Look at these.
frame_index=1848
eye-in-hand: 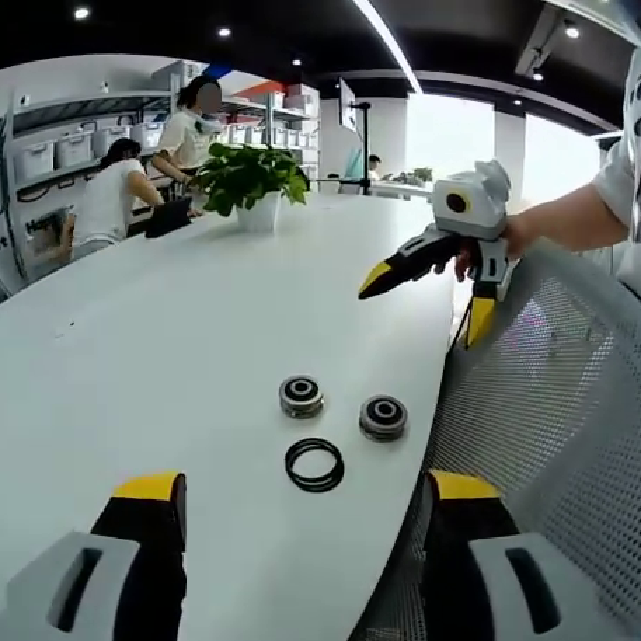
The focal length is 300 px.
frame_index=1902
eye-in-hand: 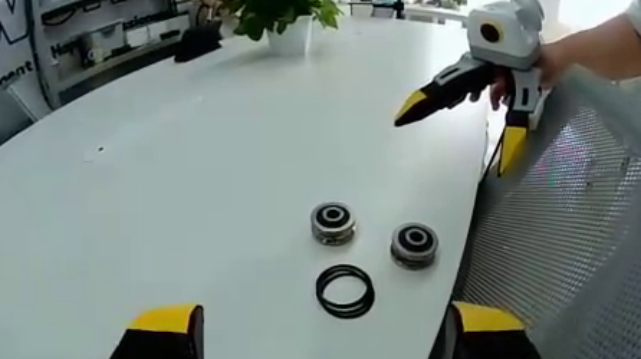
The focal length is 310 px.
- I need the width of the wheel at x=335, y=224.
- For the wheel at x=335, y=224, the width is 41 millimetres.
